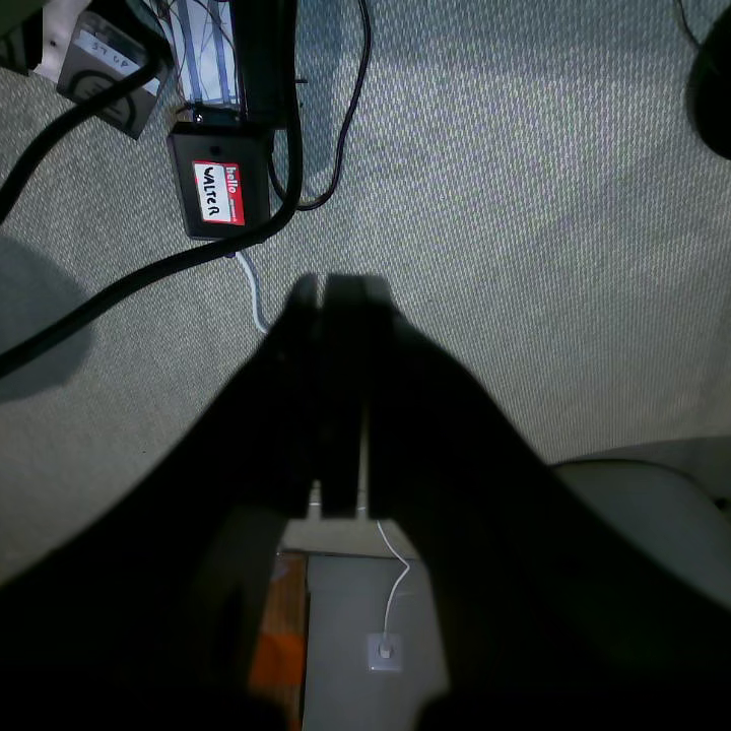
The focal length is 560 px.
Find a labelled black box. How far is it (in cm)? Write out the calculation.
Position in the image: (218, 191)
Edge pixels: (219, 127), (219, 238)
Size in pixels = 238 - 127 = 111 px
Real size ≈ 12.4 cm
Distance from the camera = focal length * real size / size in pixels = 560 * 12.4 / 111 = 62.6 cm
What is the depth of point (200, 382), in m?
1.011
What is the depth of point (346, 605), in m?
1.564
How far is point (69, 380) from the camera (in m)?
1.004
